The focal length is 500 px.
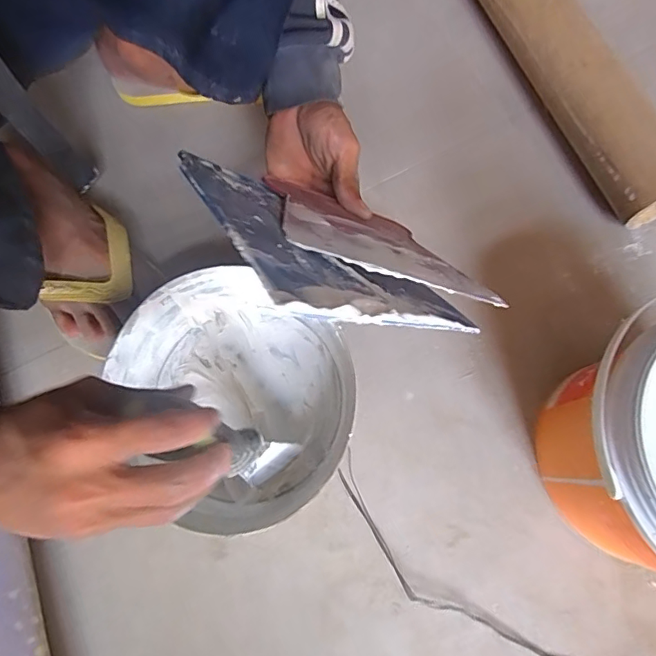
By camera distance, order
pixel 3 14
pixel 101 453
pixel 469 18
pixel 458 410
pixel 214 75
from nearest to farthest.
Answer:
pixel 101 453, pixel 3 14, pixel 214 75, pixel 458 410, pixel 469 18

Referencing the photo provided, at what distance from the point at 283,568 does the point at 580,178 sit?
0.438 m

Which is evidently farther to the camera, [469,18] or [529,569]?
[469,18]

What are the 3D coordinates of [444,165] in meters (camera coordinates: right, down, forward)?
(0.113, -0.161, 0.478)

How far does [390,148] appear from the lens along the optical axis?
0.484 m

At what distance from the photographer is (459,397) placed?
1.431 feet

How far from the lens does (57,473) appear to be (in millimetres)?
233

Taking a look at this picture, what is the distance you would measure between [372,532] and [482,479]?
9.7cm

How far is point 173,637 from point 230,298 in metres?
0.262

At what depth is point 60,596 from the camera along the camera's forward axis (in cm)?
40.3

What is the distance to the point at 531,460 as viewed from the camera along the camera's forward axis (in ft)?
1.389

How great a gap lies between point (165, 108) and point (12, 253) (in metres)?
0.258

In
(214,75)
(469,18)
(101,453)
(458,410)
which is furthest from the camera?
(469,18)

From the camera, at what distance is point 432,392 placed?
0.437 m

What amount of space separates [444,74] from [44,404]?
1.524 feet

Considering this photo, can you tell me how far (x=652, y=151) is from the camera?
0.407 meters

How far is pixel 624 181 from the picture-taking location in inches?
16.62

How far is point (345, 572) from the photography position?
0.415 metres

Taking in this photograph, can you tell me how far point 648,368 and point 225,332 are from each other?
315 millimetres

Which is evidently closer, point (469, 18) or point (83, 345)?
point (83, 345)

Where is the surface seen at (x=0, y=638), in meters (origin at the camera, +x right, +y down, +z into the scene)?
(-0.217, 0.202, 0.352)

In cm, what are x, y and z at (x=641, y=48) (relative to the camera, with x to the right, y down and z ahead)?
(33.2, -29.7, 50.7)
